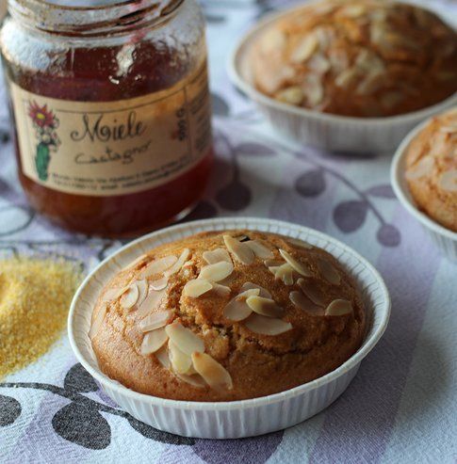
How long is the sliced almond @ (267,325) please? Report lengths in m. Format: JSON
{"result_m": 0.016}
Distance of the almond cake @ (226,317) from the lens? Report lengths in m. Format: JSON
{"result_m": 0.435}
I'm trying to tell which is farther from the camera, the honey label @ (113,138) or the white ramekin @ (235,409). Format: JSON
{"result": "honey label"}
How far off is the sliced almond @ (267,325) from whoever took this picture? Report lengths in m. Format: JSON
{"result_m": 0.433}
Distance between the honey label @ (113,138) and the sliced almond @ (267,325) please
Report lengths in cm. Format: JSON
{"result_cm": 12.3}
